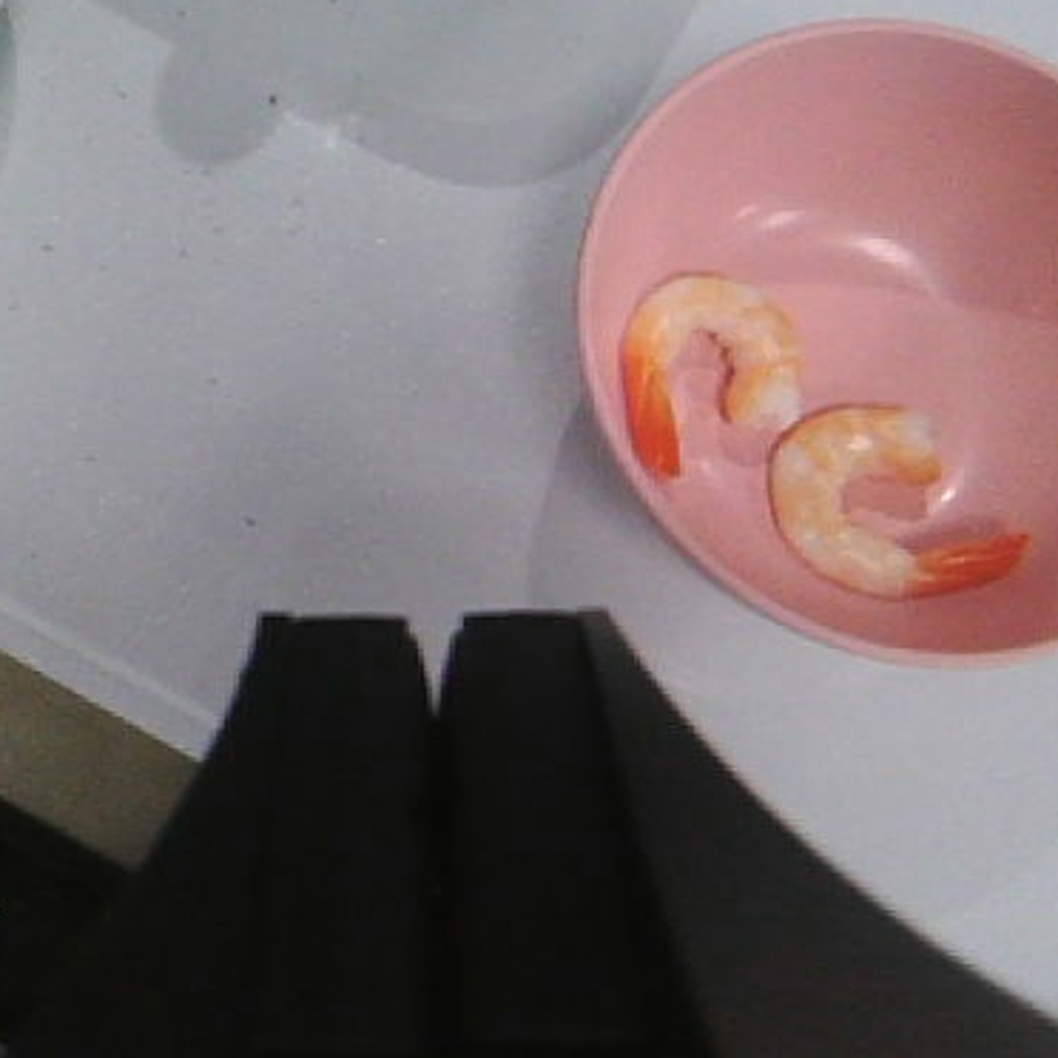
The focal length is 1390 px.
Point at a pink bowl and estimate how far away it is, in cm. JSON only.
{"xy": [982, 254], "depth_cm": 32.2}
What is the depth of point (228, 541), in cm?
31.1
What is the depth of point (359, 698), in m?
0.096
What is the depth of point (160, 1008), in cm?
6.9
